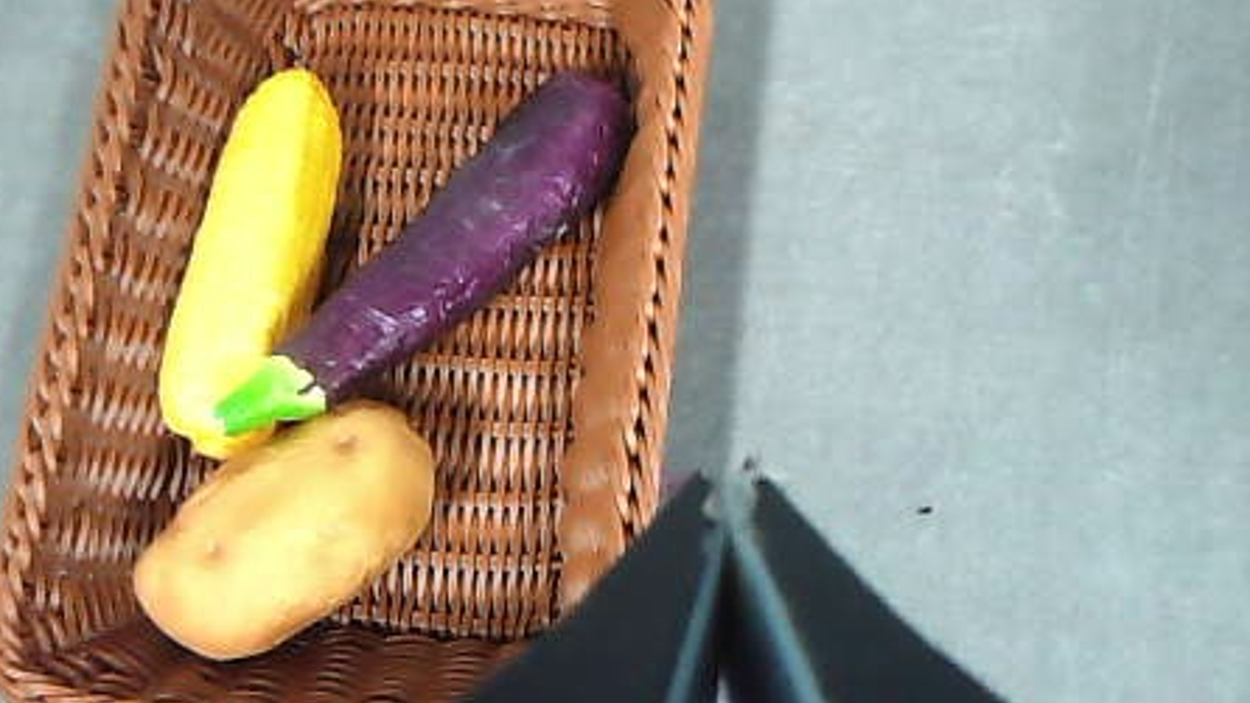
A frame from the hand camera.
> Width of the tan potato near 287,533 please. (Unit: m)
0.056 meters
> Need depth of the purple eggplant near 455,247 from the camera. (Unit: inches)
15.8 inches
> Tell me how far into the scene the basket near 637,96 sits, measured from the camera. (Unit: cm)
44.5 centimeters
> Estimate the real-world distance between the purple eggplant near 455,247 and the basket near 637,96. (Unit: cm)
8.8 centimeters
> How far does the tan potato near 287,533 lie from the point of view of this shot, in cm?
36.8 centimeters
